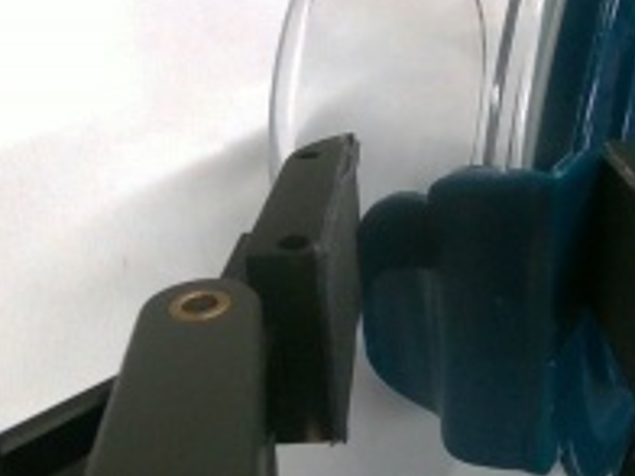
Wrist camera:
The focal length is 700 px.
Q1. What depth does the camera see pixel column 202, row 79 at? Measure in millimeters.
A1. 195

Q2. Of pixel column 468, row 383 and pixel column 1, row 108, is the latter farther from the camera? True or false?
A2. true

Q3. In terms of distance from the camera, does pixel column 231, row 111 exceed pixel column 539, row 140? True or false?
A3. true

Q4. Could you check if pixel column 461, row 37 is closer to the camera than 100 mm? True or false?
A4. false

